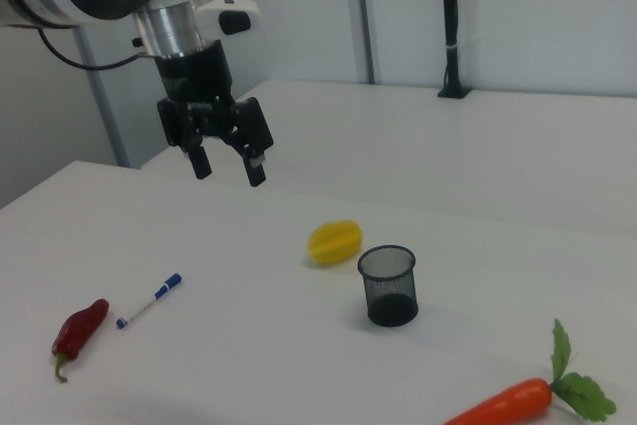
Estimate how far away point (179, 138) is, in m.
0.86
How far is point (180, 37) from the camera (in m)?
0.73
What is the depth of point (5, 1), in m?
0.68
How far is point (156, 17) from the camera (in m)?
0.71
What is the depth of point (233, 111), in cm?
78.1
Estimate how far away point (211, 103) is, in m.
0.78
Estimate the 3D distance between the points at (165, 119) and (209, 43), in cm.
12.9
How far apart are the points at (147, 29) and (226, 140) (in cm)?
14.4
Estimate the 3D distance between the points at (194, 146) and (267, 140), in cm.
11.8
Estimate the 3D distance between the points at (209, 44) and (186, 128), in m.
0.11
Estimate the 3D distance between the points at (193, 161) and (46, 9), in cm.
25.3
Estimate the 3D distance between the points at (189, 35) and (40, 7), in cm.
14.2
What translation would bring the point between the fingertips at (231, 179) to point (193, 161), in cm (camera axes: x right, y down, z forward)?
-4.8, -2.3, 0.5
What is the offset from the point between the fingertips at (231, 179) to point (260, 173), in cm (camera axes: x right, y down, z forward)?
4.1, -0.3, -4.1
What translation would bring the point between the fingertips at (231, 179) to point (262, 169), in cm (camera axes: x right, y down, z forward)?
4.3, -0.9, -3.9
